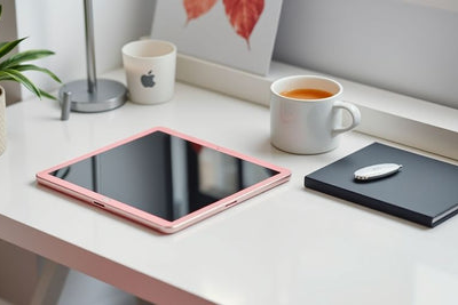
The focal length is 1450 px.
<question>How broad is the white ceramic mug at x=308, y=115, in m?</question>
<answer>approx. 0.111 metres</answer>
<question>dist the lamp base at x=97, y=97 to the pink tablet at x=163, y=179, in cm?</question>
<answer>approx. 24.4 centimetres</answer>
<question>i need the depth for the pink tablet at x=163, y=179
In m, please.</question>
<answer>approx. 1.757 metres</answer>
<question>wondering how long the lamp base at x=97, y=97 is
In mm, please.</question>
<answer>approx. 91 millimetres</answer>
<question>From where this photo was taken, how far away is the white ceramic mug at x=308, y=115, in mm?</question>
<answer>approx. 1786 millimetres</answer>
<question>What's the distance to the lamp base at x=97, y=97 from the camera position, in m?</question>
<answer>approx. 1.958 metres</answer>
